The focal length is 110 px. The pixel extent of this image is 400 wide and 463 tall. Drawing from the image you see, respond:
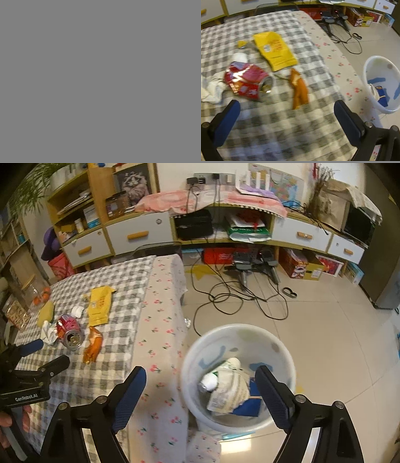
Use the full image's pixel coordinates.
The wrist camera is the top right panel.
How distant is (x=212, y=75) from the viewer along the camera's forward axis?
20.1cm

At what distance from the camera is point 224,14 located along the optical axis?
529 millimetres

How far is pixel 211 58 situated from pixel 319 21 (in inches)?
30.49

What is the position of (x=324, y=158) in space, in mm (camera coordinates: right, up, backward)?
(44, -130, -149)

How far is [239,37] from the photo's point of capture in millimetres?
266

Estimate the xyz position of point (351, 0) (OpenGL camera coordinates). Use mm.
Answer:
(476, 677, -721)

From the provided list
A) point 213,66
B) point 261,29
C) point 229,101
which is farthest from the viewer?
point 261,29

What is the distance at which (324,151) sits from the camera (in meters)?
0.155

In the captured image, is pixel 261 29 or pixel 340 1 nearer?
pixel 261 29

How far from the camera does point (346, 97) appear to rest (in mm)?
216

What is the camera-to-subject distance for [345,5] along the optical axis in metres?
0.755

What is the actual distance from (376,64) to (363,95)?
175 millimetres

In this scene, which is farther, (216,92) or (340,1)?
(340,1)

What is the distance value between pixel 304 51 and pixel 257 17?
22.4 cm

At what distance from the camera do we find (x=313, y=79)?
223 mm

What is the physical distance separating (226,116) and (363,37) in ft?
3.547

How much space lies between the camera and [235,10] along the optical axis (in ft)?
1.761
